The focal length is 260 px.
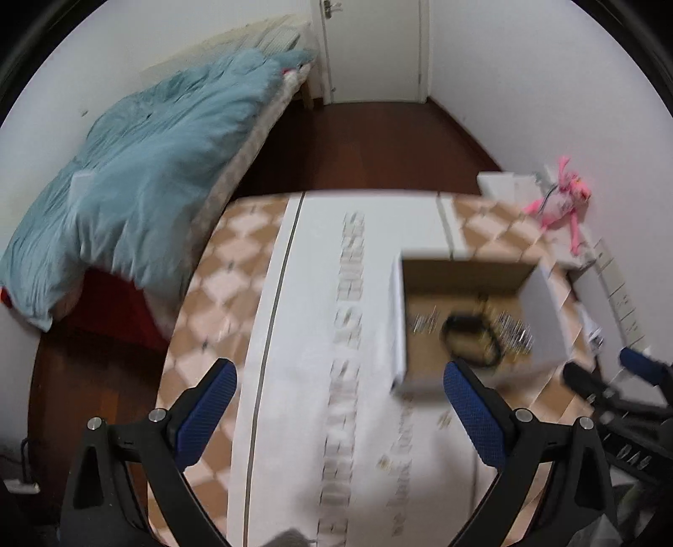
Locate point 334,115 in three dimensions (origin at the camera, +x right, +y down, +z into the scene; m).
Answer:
(-0.034, -1.331, 1.706)

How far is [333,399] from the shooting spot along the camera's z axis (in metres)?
0.241

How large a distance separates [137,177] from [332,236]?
0.338 meters

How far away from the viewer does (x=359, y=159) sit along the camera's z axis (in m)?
1.279

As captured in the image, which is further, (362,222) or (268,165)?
(268,165)

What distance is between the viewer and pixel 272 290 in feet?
1.044

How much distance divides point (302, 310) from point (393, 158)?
4.129ft

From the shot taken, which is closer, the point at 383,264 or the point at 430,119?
the point at 383,264

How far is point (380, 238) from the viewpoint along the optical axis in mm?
351

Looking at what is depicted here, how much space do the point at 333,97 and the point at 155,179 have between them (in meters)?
2.182

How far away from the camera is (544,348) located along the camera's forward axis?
0.693 feet

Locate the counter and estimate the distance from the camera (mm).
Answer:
[303,337], 281 mm

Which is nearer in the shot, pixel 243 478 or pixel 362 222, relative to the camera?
pixel 243 478

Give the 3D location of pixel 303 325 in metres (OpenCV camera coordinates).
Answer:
(-0.039, 0.044, 0.289)

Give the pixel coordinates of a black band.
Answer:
[471,341]

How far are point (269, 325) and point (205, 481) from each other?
0.665 feet

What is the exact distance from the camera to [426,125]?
1544 mm

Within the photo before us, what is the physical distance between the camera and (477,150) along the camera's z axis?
49.78 inches

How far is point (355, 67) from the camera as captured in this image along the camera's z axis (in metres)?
1.594

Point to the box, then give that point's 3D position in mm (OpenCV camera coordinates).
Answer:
(471, 320), at (136, 35, 238)
